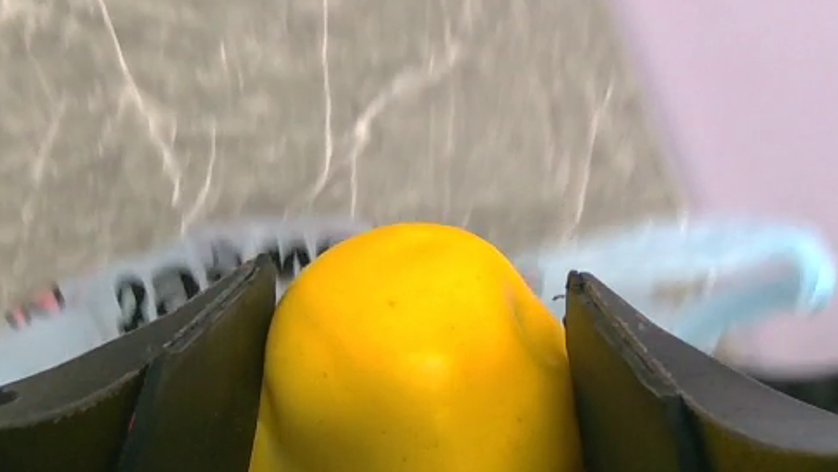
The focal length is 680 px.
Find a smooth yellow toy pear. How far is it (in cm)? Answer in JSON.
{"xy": [417, 457], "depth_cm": 11.2}
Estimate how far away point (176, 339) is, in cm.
9.9
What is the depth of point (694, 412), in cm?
7.4
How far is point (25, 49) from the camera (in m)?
0.367
